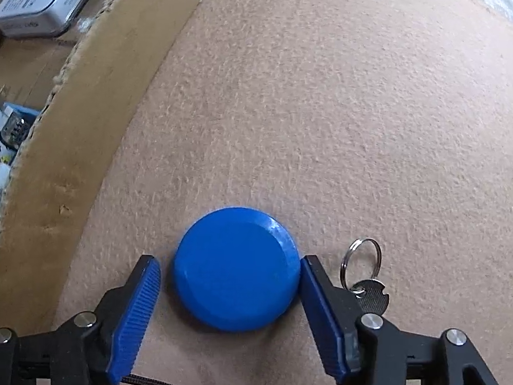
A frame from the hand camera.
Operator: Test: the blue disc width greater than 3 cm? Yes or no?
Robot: Yes.
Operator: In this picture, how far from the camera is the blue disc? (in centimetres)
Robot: Roughly 11.0 cm.
